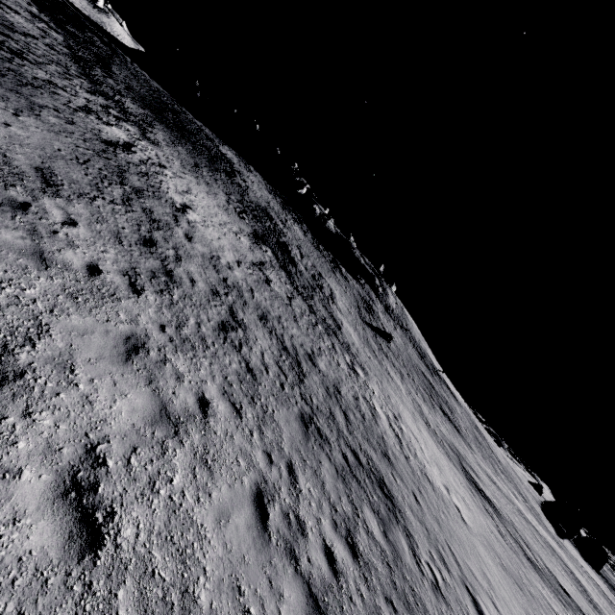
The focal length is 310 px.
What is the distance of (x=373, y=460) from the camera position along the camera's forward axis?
479 inches

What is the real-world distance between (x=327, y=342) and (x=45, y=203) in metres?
15.6

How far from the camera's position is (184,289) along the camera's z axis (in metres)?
10.3

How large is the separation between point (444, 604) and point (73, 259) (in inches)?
512

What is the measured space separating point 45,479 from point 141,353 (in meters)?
3.09

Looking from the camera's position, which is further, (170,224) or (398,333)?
(398,333)

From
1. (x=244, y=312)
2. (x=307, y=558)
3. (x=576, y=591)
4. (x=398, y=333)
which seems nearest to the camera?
(x=307, y=558)

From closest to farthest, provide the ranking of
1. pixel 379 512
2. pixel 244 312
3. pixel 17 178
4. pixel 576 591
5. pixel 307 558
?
pixel 307 558 → pixel 17 178 → pixel 379 512 → pixel 244 312 → pixel 576 591

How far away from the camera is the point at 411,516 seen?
36.5ft

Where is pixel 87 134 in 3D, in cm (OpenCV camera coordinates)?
(-995, -786, 1393)

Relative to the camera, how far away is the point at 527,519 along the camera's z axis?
34.8 metres

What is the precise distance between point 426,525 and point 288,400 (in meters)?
7.32

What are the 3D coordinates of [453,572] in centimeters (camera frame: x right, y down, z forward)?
(491, 893, 1038)

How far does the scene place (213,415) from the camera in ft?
22.2

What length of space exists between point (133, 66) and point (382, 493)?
172 feet

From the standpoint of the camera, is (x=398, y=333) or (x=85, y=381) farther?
(x=398, y=333)

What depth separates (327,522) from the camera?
712 centimetres

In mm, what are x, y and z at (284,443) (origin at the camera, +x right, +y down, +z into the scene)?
(-600, 3614, 8172)

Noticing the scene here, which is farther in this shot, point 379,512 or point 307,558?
point 379,512

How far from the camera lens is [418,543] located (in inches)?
392

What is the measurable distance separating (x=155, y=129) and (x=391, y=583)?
32.7m

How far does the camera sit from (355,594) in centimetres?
611

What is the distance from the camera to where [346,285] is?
4594 cm
